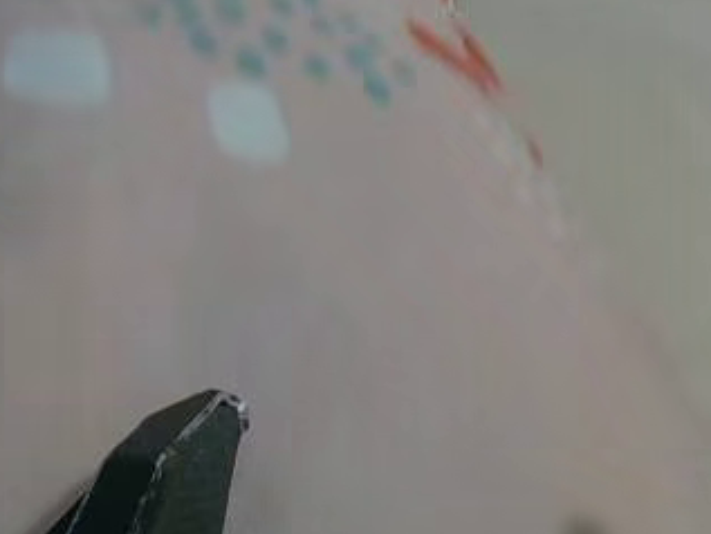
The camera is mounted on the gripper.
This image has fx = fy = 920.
far object the surface at (151, 315) vs the surface at (19, 48):
the surface at (19, 48)
Distance (the surface at (19, 48), the surface at (591, 463)):
11.7 centimetres
estimated depth of the surface at (220, 366):
13.2 centimetres
depth to the surface at (162, 373):
12.7 centimetres
nearer item, the surface at (303, 496) vs the surface at (591, 463):
the surface at (303, 496)
